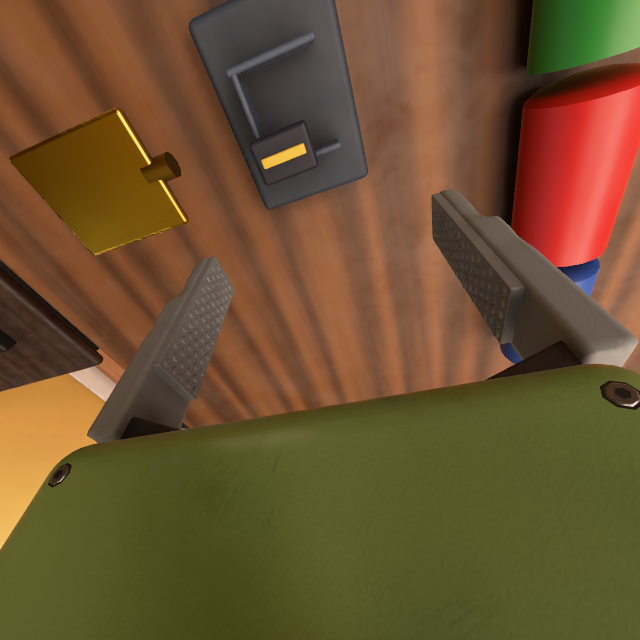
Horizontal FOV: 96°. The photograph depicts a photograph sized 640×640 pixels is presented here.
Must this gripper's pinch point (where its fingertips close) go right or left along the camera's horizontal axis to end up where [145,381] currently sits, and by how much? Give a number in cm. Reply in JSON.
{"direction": "left", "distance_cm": 5.6}

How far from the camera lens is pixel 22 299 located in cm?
66.5

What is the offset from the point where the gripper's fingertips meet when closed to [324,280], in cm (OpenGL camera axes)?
(0.4, 0.7, -16.6)

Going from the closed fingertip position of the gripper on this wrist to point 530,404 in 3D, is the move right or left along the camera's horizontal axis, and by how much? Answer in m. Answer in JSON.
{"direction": "right", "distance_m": 0.029}

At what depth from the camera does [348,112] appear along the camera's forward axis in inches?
7.95

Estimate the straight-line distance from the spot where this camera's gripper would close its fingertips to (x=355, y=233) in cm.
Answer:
14.6

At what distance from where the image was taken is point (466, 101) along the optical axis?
21.3 centimetres

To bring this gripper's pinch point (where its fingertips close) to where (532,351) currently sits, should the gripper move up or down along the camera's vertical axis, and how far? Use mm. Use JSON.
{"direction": "down", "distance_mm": 44}

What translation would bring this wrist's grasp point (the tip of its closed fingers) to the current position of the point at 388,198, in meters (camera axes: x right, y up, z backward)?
(0.060, 0.072, -0.114)

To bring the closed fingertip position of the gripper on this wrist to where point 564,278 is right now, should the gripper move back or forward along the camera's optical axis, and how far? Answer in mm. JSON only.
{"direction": "back", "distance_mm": 71}

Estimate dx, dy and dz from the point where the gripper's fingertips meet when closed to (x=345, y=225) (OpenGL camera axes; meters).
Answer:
(0.023, 0.053, -0.129)

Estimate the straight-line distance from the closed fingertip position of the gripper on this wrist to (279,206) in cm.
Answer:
12.3

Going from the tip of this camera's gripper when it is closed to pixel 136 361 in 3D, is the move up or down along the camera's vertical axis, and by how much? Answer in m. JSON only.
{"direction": "down", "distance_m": 0.050}

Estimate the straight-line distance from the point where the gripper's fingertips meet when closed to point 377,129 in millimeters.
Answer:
146

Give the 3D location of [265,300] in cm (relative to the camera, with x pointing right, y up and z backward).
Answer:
(-6.1, 2.2, -32.3)

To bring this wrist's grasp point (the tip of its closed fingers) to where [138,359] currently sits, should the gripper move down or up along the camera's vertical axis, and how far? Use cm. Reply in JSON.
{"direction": "down", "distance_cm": 4.9}

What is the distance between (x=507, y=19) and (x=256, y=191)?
0.675 ft

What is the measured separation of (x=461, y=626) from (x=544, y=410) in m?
0.027

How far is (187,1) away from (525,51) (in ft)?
0.736

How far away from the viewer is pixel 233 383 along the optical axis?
0.413 meters
